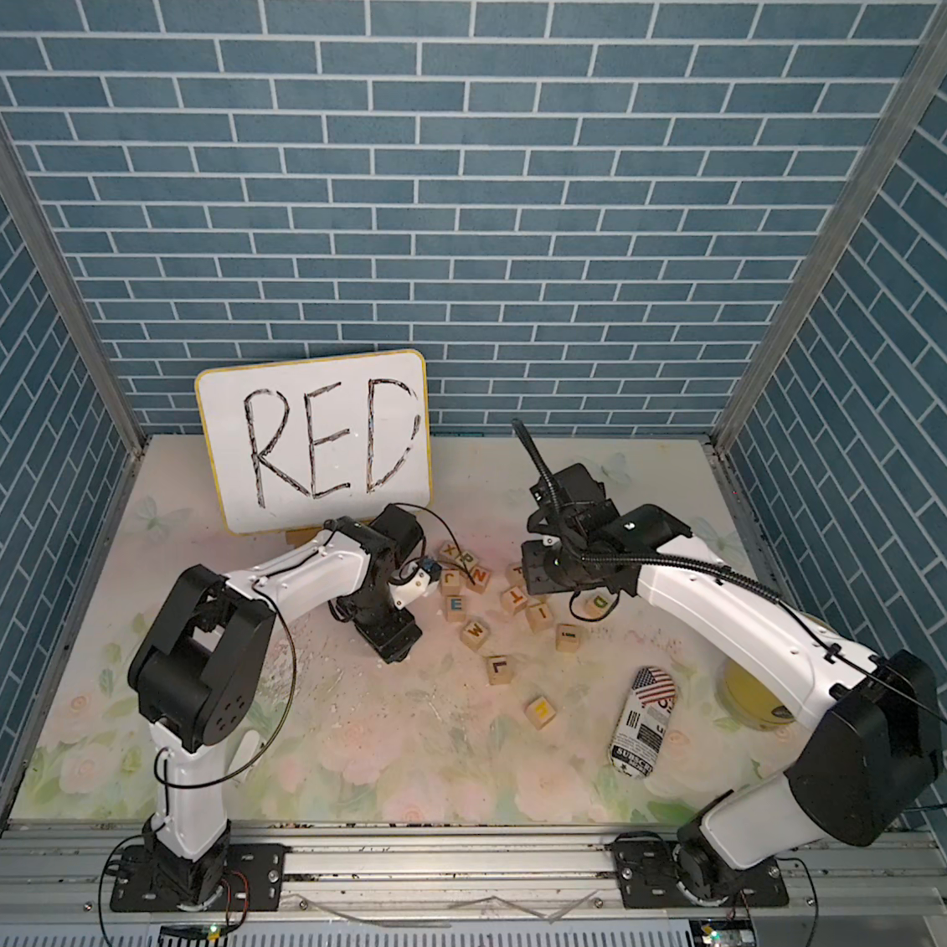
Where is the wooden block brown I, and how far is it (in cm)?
(539, 615), 96.0 cm
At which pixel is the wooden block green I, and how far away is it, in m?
(568, 634), 0.938 m
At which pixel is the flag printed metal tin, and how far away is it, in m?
(653, 693), 0.876 m
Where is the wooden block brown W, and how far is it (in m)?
(473, 632), 0.937 m
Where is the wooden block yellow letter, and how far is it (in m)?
(539, 712), 0.858 m
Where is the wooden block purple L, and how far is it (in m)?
(500, 669), 0.897 m
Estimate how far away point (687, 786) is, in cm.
83.6
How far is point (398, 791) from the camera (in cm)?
81.9
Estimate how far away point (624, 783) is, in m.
0.822
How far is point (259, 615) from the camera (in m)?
0.509
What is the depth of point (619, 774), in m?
0.823
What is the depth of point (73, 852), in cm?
78.1
